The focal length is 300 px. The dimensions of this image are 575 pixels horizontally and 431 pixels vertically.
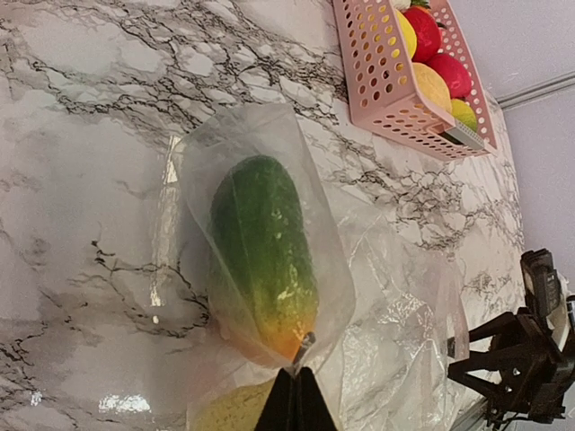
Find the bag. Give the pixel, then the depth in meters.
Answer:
(269, 135), 0.221 meters

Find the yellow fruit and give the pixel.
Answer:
[234,410]

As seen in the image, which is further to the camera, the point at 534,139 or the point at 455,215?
the point at 534,139

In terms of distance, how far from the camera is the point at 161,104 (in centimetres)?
17.9

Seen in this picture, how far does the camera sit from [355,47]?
0.885 ft

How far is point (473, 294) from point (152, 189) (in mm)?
439

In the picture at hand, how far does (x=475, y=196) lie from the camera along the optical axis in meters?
0.443

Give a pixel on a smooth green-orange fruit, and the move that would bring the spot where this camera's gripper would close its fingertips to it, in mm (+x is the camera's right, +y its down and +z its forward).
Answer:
[262,250], offset (-14, -41, 37)

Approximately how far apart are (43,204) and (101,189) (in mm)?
37

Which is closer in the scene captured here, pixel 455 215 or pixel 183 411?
pixel 183 411

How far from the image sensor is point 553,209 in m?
0.592

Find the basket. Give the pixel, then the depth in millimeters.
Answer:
[377,81], 247 millimeters

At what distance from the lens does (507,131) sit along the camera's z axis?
0.721 meters

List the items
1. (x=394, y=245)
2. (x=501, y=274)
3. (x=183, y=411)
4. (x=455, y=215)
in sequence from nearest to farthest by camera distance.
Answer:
1. (x=183, y=411)
2. (x=394, y=245)
3. (x=455, y=215)
4. (x=501, y=274)

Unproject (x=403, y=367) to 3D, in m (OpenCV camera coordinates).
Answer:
(0.115, 0.152, 0.277)

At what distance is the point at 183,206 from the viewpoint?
0.181 meters

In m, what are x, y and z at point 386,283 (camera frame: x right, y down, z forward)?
(0.089, 0.059, 0.276)

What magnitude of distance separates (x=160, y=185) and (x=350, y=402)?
0.232 meters

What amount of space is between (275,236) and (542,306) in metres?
0.230

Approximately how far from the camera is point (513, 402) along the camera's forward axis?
7.41 inches

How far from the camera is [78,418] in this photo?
12.0 cm
